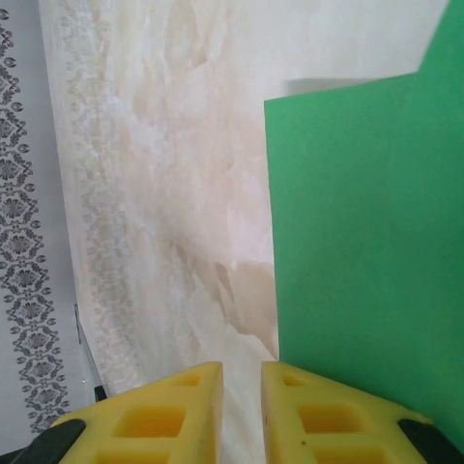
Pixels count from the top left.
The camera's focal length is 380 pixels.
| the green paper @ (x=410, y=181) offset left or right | 0.026 m right |
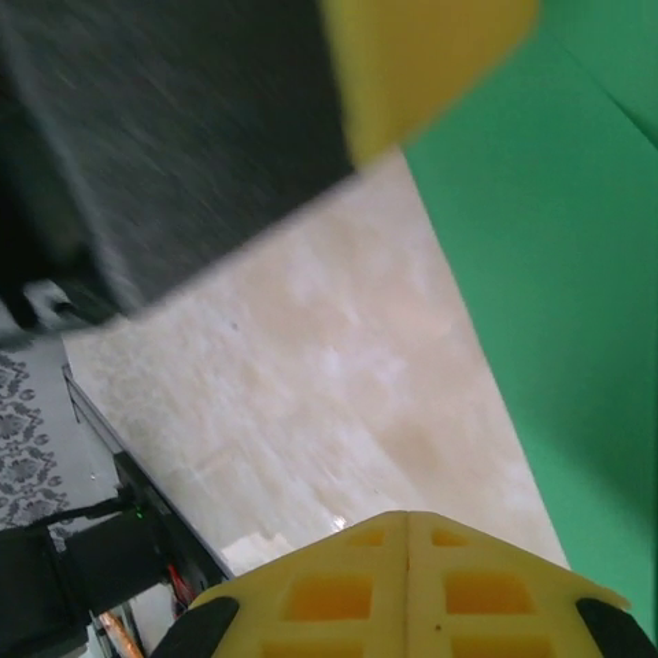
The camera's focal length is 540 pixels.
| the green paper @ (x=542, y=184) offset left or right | 0.024 m right |
